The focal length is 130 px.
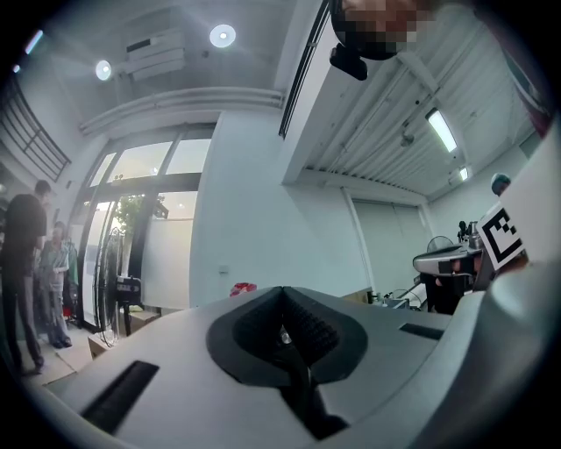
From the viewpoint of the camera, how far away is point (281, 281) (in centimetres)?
158.8

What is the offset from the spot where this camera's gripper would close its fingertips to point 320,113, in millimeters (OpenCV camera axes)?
(385, -1147, 959)

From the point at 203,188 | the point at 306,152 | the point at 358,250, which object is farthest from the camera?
the point at 358,250

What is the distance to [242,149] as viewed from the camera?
221.1 cm

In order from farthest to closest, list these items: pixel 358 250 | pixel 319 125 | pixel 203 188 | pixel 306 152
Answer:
1. pixel 358 250
2. pixel 203 188
3. pixel 306 152
4. pixel 319 125

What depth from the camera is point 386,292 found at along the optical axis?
2.052 m

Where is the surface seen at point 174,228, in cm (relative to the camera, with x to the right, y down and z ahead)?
(-169.3, 8.3, 179.1)

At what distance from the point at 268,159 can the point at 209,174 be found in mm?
1069

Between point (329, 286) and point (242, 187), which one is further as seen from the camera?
point (242, 187)

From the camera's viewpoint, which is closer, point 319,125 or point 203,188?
point 319,125

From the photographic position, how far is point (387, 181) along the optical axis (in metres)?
2.845

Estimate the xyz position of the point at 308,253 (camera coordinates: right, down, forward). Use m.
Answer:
(0.396, 0.432, 1.814)

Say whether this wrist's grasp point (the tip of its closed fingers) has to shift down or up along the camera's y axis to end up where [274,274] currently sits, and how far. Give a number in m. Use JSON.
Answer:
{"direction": "down", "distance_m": 0.585}

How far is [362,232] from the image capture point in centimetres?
219.7

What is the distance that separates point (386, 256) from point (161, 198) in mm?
4583

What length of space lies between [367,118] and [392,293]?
109.05 inches

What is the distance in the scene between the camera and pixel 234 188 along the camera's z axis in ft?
6.169

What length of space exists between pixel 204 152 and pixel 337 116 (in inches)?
102.93

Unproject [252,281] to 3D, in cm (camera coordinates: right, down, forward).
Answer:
(-33.6, 70.8, 150.0)

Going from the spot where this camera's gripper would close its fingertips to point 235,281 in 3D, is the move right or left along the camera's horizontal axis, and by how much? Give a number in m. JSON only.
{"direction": "left", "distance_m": 0.546}

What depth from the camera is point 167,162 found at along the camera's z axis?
6.907 ft

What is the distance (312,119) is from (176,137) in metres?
3.317

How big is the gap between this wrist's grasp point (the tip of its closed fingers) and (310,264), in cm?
178.1

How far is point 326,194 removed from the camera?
231.4 centimetres

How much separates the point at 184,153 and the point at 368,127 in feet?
11.502

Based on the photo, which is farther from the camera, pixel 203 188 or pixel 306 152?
pixel 203 188

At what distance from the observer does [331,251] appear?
1920mm
